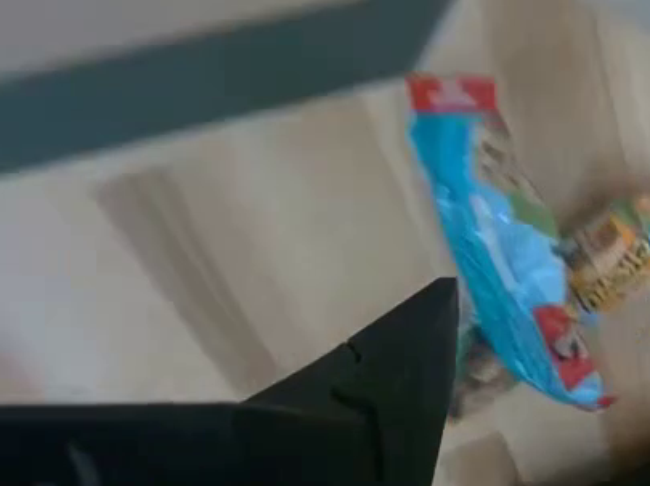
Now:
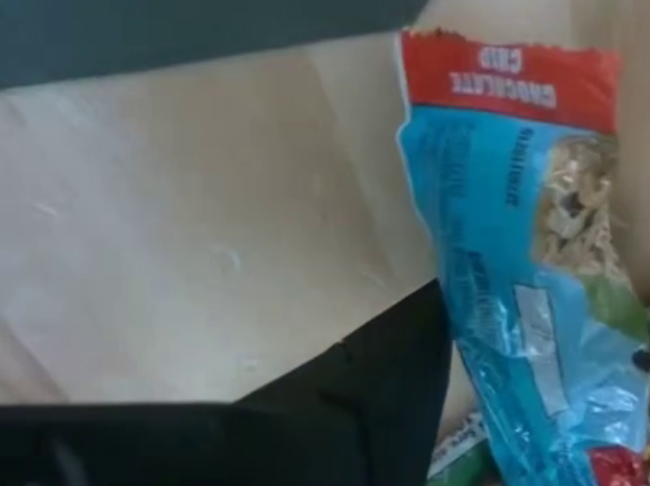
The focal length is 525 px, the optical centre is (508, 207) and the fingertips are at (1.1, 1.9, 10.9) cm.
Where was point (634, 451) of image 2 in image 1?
[561, 307]
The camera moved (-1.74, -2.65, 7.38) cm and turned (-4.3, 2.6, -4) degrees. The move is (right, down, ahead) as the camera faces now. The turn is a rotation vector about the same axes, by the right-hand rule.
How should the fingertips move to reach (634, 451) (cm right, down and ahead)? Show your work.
Match in image 1: (561, 307)
Lens distortion: small
Corrected for the turn = (561, 307) rotated by (4.3, -2.6, 4) degrees = (531, 269)
Shift in y = 269 - 451 = -182 px
Pixels from centre = 269 - 207 = 62 px
Depth = (focal length * move down - pixels from centre * move ahead) / shift = (525 * (-2.65) - 62 * 7.38) / (-182) = (-1391.25 - 457.56) / (-182) = -1848.81 / (-182) = 10.2 cm
Right of the camera = (x - centre x) * depth / focal length = (634 - 508) * 10.2 / 525 = 2.4 cm
Down from the camera = (y - centre y) * depth / focal length = (451 - 207) * 10.2 / 525 = 4.7 cm
From the fingertips = (right, down, depth) - fingertips = (2.4, 4.7, 10.2) - (1.1, 1.9, 10.9) = (1.3, 2.8, -0.7) cm
Is that point where the fingertips would close? no
